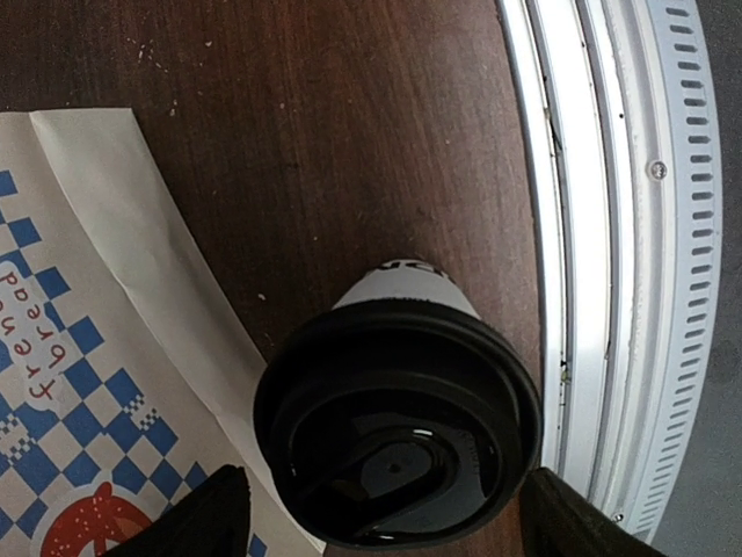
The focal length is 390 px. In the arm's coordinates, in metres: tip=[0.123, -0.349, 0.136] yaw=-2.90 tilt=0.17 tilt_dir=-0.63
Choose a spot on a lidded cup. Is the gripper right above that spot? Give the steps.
Lidded cup: pixel (400, 435)
Spot straight below the gripper: (388, 475)
Error right in the picture ≈ 0.004 m
Error up in the picture ≈ 0.016 m
Picture right, in the arm's axes = (cos(yaw), sin(yaw)) = (cos(-2.90), sin(-2.90)) = (-0.971, -0.239)
Picture up, in the arm's axes = (-sin(yaw), cos(yaw)) = (0.239, -0.971)
Move = error right × picture right + error up × picture up = 0.004 × (-0.971, -0.239) + 0.016 × (0.239, -0.971) = (0.000, -0.016) m
New position = tip + move = (0.123, -0.349) + (0.000, -0.016) = (0.123, -0.365) m
Length of the move = √(0.000² + (-0.016)²) = 0.016 m
Lined up (within 0.02 m)? 0.016 < 0.02, so yes
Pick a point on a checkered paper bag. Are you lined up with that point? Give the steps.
Checkered paper bag: pixel (70, 384)
Spot straight below the gripper: (388, 475)
Error right in the picture ≈ -0.103 m
Error up in the picture ≈ 0.019 m
Picture right, in the arm's axes = (cos(yaw), sin(yaw)) = (cos(-2.90), sin(-2.90)) = (-0.971, -0.239)
Picture up, in the arm's axes = (-sin(yaw), cos(yaw)) = (0.239, -0.971)
Move = error right × picture right + error up × picture up = -0.103 × (-0.971, -0.239) + 0.019 × (0.239, -0.971) = (0.105, 0.006) m
New position = tip + move = (0.123, -0.349) + (0.105, 0.006) = (0.228, -0.343) m
Length of the move = √(0.105² + 0.006²) = 0.105 m
Lined up (within 0.02 m)? 0.105 ≥ 0.02, so no
